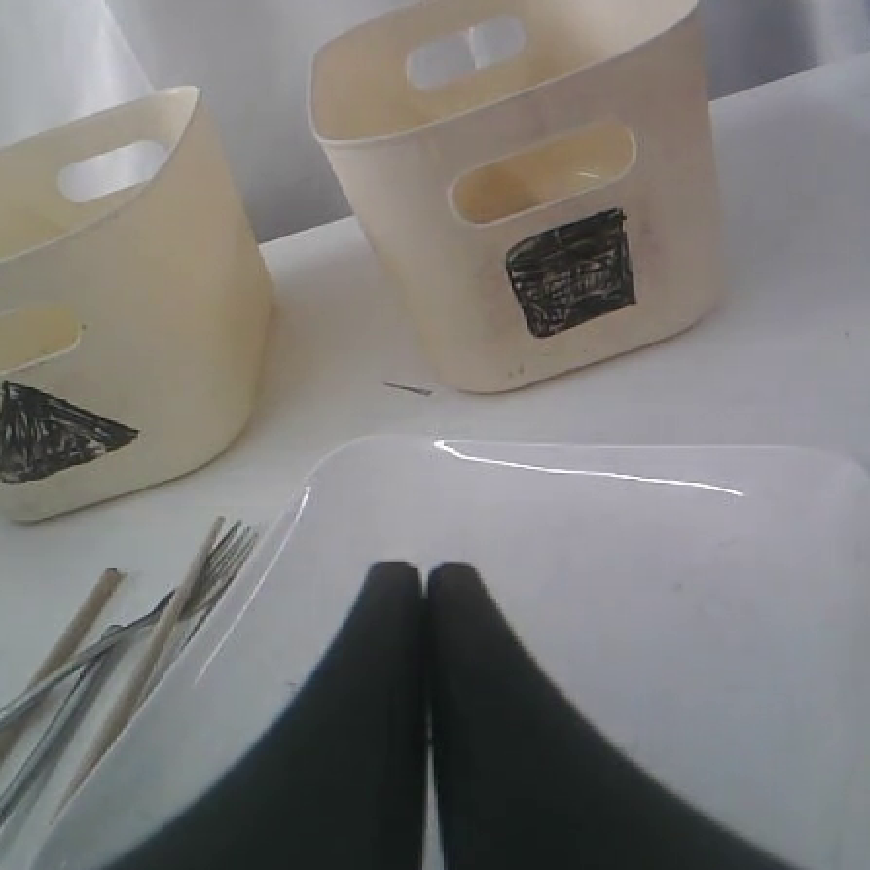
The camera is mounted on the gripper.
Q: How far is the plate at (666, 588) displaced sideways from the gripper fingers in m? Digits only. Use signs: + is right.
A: 0.089
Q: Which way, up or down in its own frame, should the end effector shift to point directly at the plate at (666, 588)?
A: down
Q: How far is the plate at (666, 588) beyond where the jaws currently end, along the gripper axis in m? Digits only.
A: 0.182
